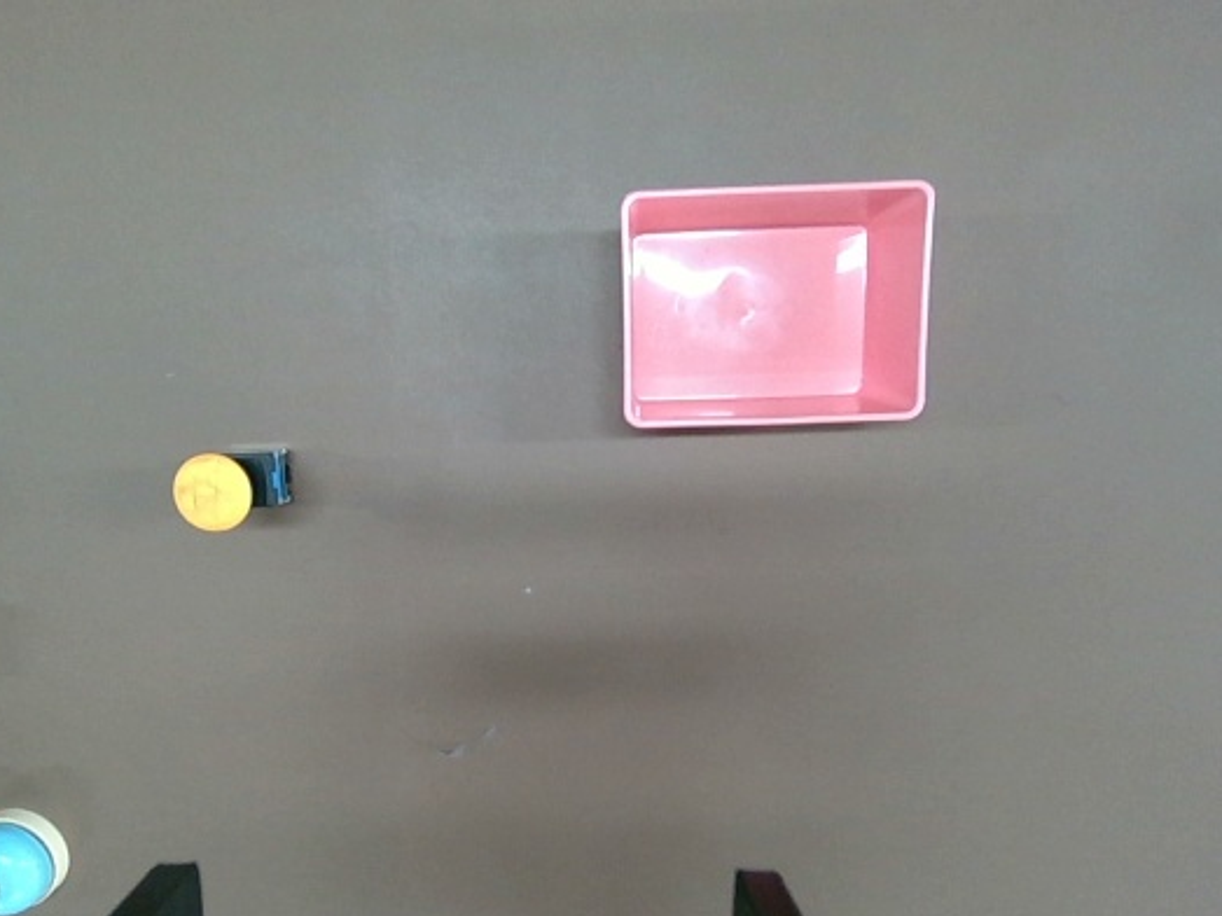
Find the true width of the orange-yellow round-capped button. I need it in inches. Leave out the unit. 1.5
